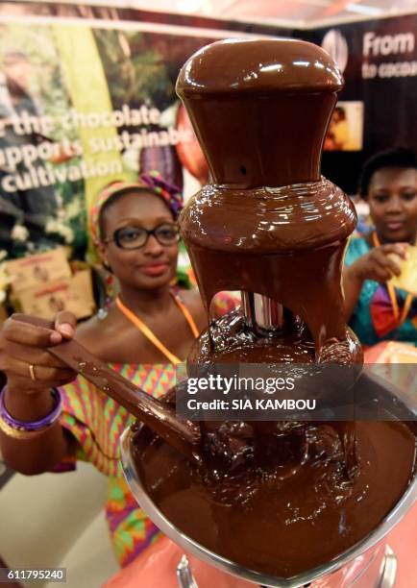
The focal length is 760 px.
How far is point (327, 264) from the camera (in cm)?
81.8
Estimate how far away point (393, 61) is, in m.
2.260
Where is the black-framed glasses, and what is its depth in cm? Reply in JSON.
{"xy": [144, 234], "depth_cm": 129.9}
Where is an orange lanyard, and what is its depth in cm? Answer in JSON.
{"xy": [394, 294], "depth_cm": 156.0}
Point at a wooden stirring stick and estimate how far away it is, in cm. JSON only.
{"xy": [126, 393], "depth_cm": 88.7}
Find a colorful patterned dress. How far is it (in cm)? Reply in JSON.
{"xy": [105, 444], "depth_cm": 123.3}
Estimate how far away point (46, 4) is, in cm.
170.6
